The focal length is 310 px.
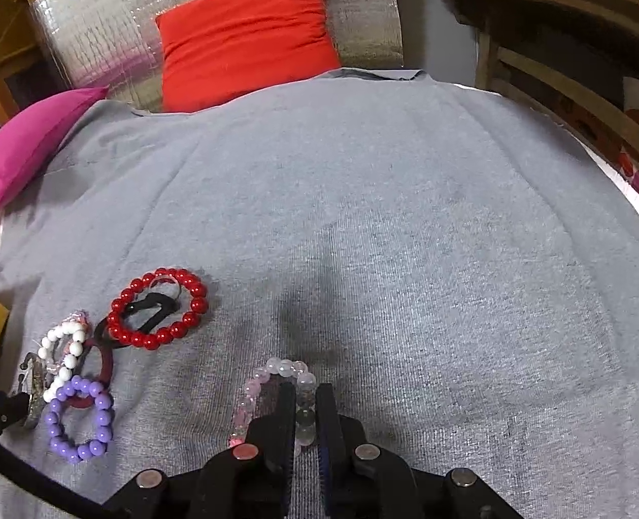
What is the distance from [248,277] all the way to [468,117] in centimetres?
28.4

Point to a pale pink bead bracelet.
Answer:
(268,384)

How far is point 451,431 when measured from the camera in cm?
11.0

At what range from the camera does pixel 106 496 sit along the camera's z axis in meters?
0.10

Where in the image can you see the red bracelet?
(158, 315)

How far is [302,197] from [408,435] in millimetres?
174

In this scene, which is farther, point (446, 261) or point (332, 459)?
point (446, 261)

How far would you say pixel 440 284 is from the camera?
16.1 centimetres

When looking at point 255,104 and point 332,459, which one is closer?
point 332,459

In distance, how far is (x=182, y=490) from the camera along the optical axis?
0.173 ft

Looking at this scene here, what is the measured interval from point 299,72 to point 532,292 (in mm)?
596

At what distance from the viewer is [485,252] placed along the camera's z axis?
170mm

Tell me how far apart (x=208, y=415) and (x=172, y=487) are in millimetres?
80

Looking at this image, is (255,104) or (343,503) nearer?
(343,503)

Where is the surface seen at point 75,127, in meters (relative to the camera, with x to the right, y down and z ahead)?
(-0.479, -0.297, 0.450)

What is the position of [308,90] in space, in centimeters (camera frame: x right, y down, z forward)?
(-1.3, -26.6, 43.7)

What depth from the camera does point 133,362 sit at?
153 millimetres

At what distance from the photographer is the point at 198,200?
255 mm

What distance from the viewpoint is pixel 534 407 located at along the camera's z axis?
0.353ft
